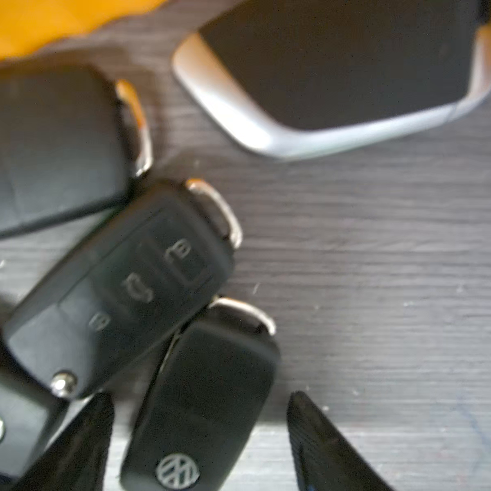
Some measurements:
Up or down relative to the camera picture to get the arm pointing at the car key @ (x=147, y=270)?
Answer: Up.
To center the gripper on the car key @ (x=147, y=270), go left or right?
Answer: Left.
